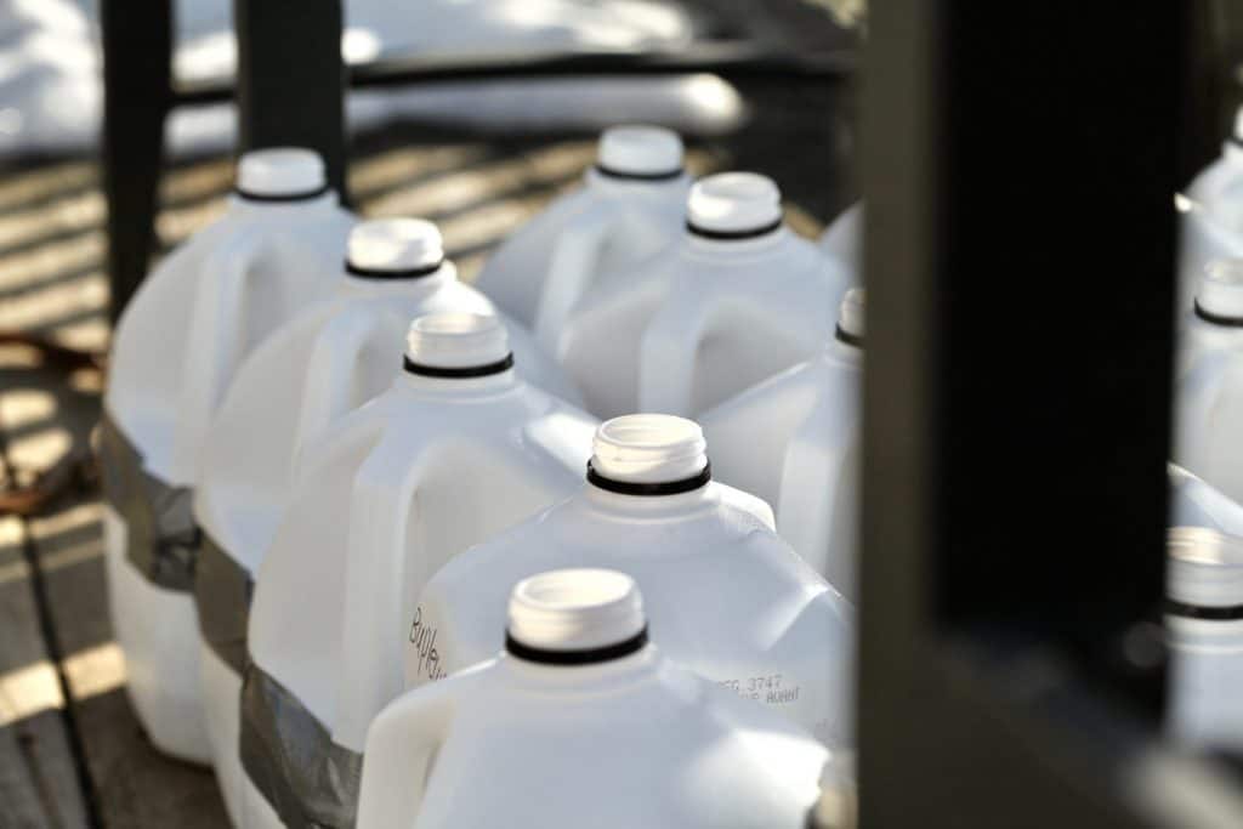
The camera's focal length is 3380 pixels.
| the gallon jug at (x=179, y=408) long side (cm) | 24 |
| depth reading for the gallon jug at (x=179, y=408) (cm) | 137 |
